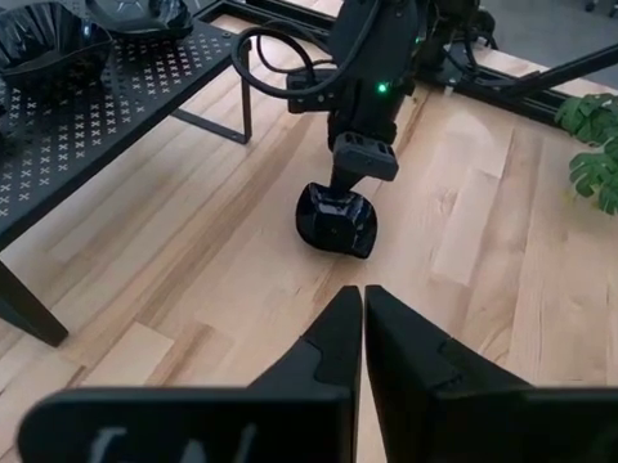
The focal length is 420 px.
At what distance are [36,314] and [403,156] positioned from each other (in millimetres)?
433

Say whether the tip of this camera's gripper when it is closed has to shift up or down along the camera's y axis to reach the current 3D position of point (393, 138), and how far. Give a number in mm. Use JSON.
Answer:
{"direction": "up", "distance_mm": 111}

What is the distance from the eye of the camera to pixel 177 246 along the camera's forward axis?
16.77 inches

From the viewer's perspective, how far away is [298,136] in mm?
551

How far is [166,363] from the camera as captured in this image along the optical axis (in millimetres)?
351

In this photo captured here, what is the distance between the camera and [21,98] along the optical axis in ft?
1.11

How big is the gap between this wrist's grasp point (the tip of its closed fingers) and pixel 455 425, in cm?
5.9

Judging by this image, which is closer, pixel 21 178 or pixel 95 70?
pixel 21 178

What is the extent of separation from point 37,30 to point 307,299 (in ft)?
1.08

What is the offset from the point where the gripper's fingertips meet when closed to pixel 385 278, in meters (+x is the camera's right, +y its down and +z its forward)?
(0.064, 0.028, 0.317)

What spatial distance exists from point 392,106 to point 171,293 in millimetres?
266

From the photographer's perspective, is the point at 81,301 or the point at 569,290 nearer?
the point at 81,301

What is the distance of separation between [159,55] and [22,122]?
13.3 centimetres

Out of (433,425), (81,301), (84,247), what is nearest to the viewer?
(433,425)

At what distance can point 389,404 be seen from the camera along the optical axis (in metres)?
0.08

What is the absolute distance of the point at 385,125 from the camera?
39.1cm

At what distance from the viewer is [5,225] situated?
261mm

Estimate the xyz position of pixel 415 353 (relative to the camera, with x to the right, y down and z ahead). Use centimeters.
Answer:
(1.8, 2.0, 6.8)

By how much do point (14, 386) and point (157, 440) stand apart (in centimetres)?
38.0

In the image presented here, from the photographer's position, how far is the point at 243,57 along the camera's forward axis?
433 millimetres

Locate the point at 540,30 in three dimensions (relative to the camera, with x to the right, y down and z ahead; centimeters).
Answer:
(159.6, -139.0, 279.4)

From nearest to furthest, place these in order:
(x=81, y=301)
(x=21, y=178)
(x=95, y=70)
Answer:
(x=21, y=178) → (x=95, y=70) → (x=81, y=301)

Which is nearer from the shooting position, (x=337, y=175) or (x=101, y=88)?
(x=101, y=88)

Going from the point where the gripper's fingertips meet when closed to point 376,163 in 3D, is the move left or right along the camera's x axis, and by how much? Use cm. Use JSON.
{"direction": "right", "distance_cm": 4.2}

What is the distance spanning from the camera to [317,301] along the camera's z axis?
1.317ft

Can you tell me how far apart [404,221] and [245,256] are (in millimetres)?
185

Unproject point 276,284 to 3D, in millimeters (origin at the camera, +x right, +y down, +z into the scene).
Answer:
(-31, 52, 408)
